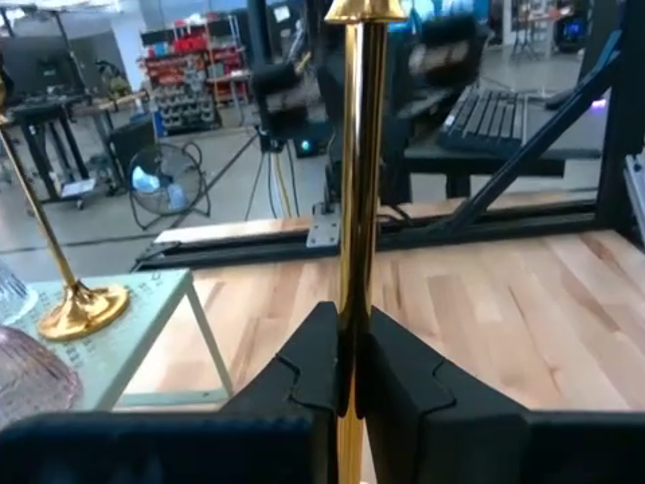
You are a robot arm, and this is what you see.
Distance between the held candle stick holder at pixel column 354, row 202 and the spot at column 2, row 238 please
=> 4.104 meters
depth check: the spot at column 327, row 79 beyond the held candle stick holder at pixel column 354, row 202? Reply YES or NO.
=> YES
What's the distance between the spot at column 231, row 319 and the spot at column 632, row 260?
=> 0.515 meters
